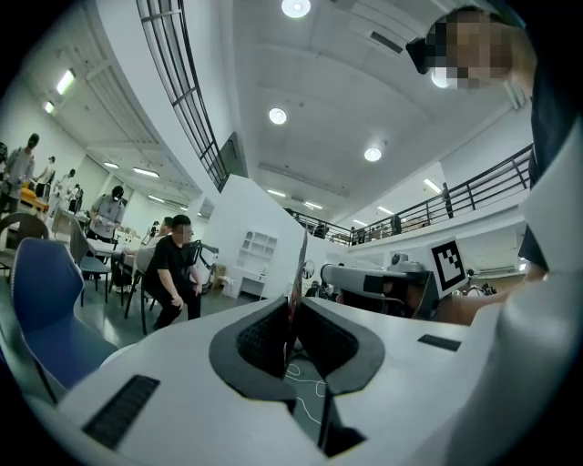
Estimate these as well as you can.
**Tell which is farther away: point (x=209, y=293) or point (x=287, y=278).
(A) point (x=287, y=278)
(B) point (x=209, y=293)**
A

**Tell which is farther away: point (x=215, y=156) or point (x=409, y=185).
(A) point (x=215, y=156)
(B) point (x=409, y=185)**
B

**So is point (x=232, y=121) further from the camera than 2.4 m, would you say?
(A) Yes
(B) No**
A

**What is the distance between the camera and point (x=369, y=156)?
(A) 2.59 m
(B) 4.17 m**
B

